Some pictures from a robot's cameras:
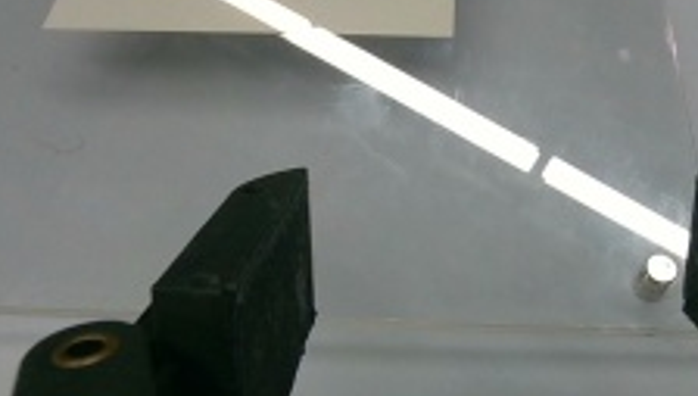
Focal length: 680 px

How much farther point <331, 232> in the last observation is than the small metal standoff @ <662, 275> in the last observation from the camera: 3 cm.
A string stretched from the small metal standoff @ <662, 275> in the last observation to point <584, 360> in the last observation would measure 3 cm.
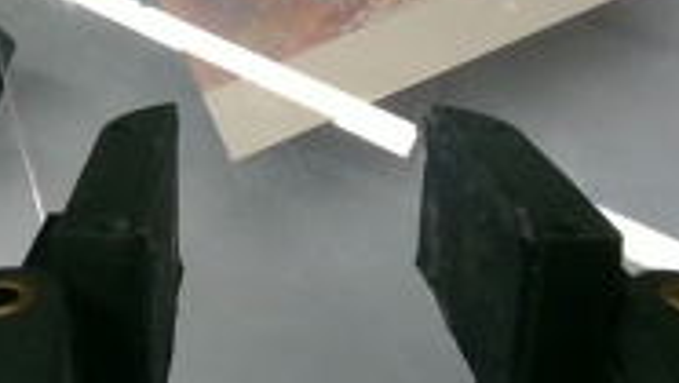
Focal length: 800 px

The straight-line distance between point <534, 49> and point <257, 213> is 9 cm.
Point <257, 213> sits 21 cm from the camera.
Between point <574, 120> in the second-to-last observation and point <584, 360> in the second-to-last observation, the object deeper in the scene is point <574, 120> in the second-to-last observation.
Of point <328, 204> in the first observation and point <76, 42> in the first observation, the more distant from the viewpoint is point <76, 42> in the first observation.
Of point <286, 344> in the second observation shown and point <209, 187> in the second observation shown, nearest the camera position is point <286, 344> in the second observation shown.
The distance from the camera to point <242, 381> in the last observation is 18 cm.
